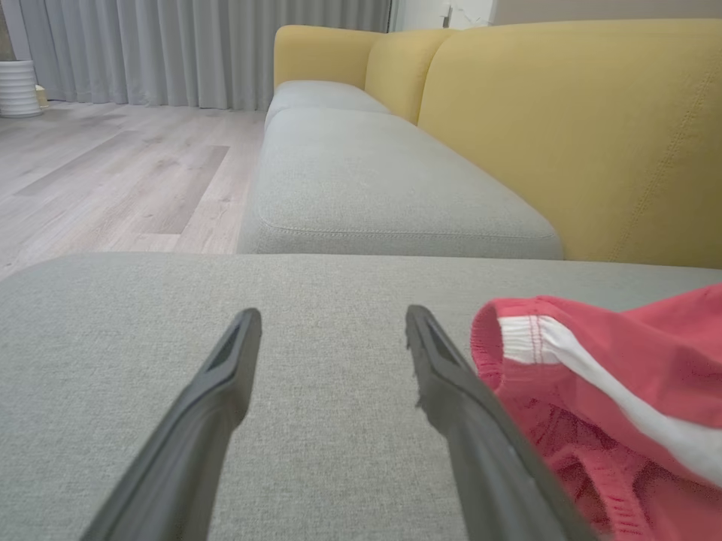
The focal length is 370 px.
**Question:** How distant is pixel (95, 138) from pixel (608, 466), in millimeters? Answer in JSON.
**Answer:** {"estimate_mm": 2727}

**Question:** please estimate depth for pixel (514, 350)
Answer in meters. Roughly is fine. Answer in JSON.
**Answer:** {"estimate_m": 0.19}

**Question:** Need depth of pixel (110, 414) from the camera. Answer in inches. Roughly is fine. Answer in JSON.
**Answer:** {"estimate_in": 8}

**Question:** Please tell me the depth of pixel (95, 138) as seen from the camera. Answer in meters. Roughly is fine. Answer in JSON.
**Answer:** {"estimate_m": 2.09}

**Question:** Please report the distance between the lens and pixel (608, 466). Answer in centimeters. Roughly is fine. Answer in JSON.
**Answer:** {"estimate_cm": 17}

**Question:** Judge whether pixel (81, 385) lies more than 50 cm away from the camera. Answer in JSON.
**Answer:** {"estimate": false}

